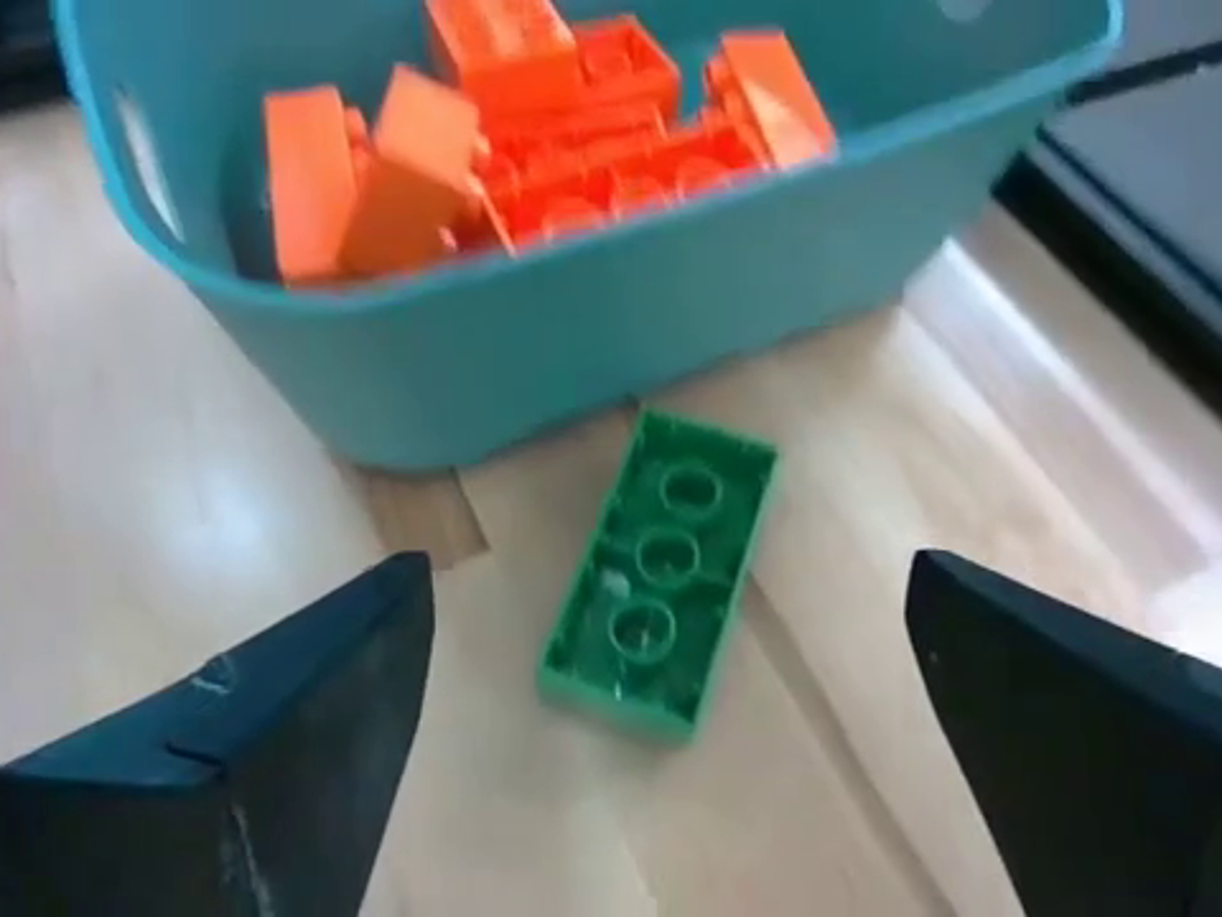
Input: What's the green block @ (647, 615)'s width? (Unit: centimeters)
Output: 3.1 cm.
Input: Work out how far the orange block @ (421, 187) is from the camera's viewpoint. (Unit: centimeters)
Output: 17.0 cm.
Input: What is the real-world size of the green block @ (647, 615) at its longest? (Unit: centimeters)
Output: 6.4 cm.
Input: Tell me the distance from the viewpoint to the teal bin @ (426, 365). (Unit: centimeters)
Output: 14.8 cm.
